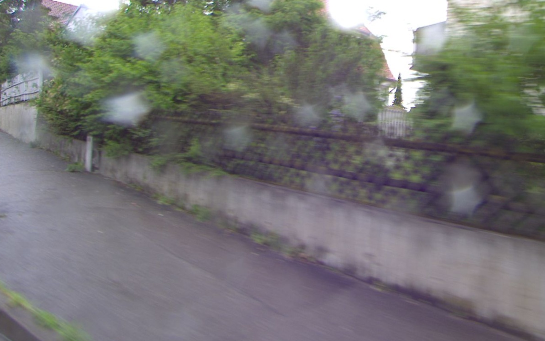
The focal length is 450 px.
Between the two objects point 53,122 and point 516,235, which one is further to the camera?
point 53,122

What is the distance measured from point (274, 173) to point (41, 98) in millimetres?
9590

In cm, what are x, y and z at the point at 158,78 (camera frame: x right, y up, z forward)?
(-206, 163, 857)

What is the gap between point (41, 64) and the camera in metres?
14.1

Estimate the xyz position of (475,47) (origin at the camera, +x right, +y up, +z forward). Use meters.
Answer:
(2.09, 1.22, 4.35)

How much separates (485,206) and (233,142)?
4.12 m

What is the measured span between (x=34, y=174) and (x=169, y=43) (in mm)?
3497

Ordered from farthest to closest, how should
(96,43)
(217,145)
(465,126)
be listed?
(96,43)
(217,145)
(465,126)

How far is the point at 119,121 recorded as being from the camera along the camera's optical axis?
8724mm

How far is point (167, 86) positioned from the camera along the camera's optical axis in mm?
8459

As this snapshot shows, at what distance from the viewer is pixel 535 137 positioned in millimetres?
3342

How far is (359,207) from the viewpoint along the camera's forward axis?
466 cm

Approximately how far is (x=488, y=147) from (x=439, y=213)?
749 millimetres

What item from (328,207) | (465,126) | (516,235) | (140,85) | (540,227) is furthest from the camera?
(140,85)

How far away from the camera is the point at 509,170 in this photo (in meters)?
4.03

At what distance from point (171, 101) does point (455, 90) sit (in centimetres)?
513

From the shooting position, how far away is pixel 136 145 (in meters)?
8.48

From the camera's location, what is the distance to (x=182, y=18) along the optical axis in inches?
407

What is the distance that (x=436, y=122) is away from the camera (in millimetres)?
4875

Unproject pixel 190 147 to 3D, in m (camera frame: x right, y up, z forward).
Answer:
(-1.17, 0.33, 6.80)

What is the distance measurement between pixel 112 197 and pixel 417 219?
5.34 meters

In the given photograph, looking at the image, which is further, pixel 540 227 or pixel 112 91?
pixel 112 91

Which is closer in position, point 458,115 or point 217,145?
point 458,115
